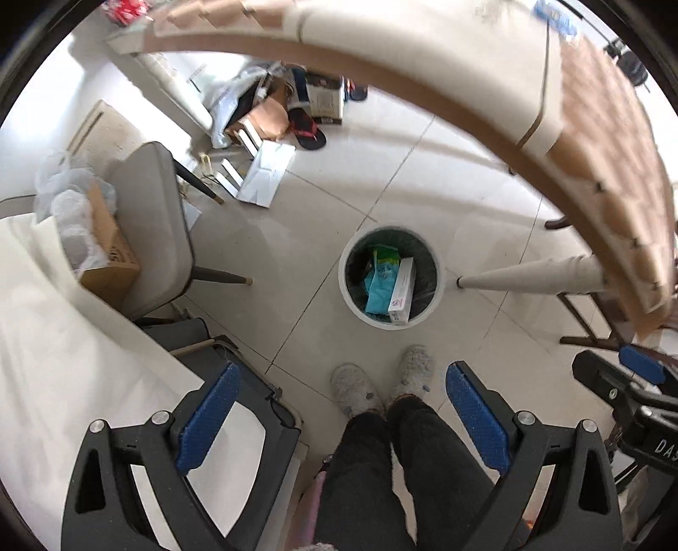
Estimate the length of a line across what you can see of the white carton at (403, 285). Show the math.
Real size ≈ 16.9 cm
Edges: (396, 325), (408, 257)
Apparent size = sqrt((408 - 396)^2 + (325 - 257)^2) = 69 px
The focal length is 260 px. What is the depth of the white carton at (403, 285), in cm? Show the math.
Depth = focal length * real size / apparent size = 260 * 16.9 / 69 = 63.7 cm
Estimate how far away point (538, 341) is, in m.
0.88
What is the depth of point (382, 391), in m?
0.87
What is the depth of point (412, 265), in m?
0.64
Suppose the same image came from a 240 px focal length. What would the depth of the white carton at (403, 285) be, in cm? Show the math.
Depth = focal length * real size / apparent size = 240 * 16.9 / 69 = 58.8 cm
